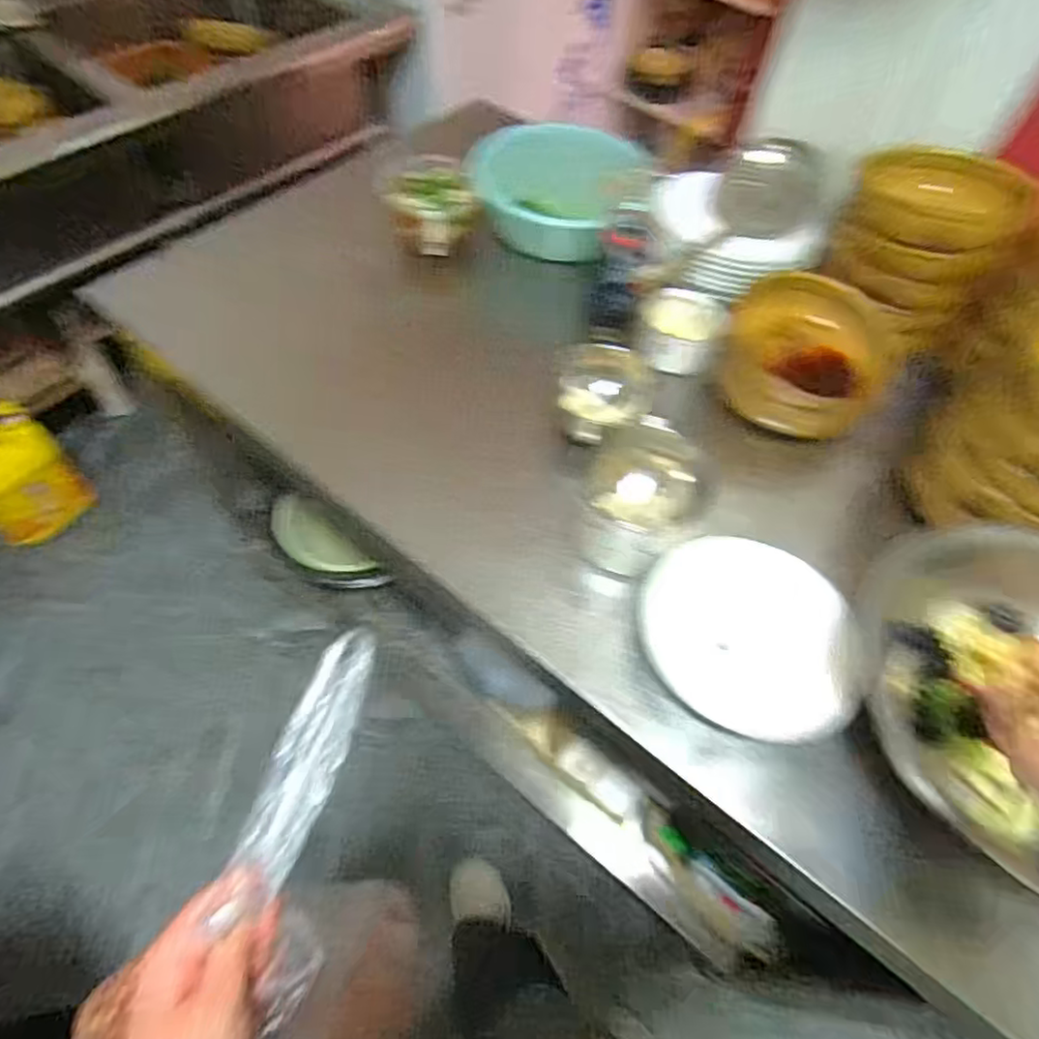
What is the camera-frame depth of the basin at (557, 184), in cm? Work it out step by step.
Edges: (463, 166), (651, 166)
Real size across the line of sight ~ 29.1 cm
Size in the image = 651 - 463 = 188 px
Focal length ~ 650 px
Depth = focal length * real size / size in the image = 650 * 29.1 / 188 = 100.6 cm
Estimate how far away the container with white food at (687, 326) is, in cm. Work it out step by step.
Edges: (638, 323), (725, 323)
Real size across the line of sight ~ 11.2 cm
Size in the image = 725 - 638 = 87 px
Depth = focal length * real size / size in the image = 650 * 11.2 / 87 = 83.7 cm
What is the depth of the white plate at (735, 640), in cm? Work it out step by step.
Edges: (640, 640), (858, 640)
Real size across the line of sight ~ 21.3 cm
Size in the image = 858 - 640 = 218 px
Depth = focal length * real size / size in the image = 650 * 21.3 / 218 = 63.5 cm
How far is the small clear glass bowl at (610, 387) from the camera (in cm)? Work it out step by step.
Edges: (595, 342), (595, 444)
Real size across the line of sight ~ 12.3 cm
Size in the image = 444 - 342 = 102 px
Depth = focal length * real size / size in the image = 650 * 12.3 / 102 = 78.4 cm
